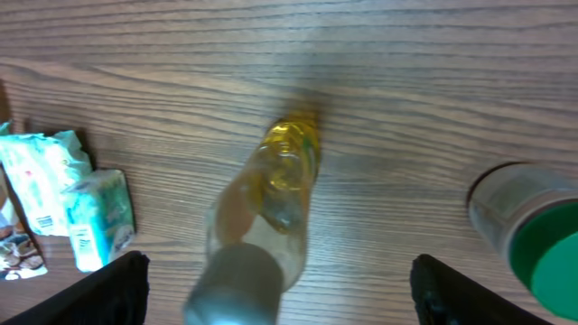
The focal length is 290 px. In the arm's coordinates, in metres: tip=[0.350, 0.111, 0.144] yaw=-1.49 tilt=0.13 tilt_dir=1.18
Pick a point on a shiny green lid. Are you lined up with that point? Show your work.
Shiny green lid: pixel (545, 243)
Where the gripper would land: (296, 211)
Gap right in the picture ≈ 0.130 m
Gap up in the picture ≈ -0.030 m
Picture right, in the arm's axes = (cos(yaw), sin(yaw)) = (cos(-1.49), sin(-1.49)) = (0.081, -0.997)
Picture up, in the arm's axes = (-sin(yaw), cos(yaw)) = (0.997, 0.081)
Move = gap right * picture right + gap up * picture up = 0.130 * (0.081, -0.997) + (-0.030) * (0.997, 0.081) = (-0.019, -0.132) m
Target = tip + move = (0.350, 0.111) + (-0.019, -0.132) = (0.331, -0.021) m
Length of the move = sqrt((-0.019)^2 + (-0.132)^2) = 0.133 m
Lined up (within 0.02 m)? 0.133 >= 0.02, so no
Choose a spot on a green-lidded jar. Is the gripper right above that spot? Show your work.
Green-lidded jar: pixel (522, 201)
Where the gripper would land: (296, 211)
Gap right in the picture ≈ 0.135 m
Gap up in the picture ≈ -0.021 m, ignoring height (the point only appears above the landing spot because of the viewpoint)
Picture right, in the arm's axes = (cos(yaw), sin(yaw)) = (cos(-1.49), sin(-1.49)) = (0.081, -0.997)
Picture up, in the arm's axes = (-sin(yaw), cos(yaw)) = (0.997, 0.081)
Move = gap right * picture right + gap up * picture up = 0.135 * (0.081, -0.997) + (-0.021) * (0.997, 0.081) = (-0.010, -0.136) m
Target = tip + move = (0.350, 0.111) + (-0.010, -0.136) = (0.340, -0.025) m
Length of the move = sqrt((-0.010)^2 + (-0.136)^2) = 0.136 m
Lined up (within 0.02 m)? 0.136 >= 0.02, so no
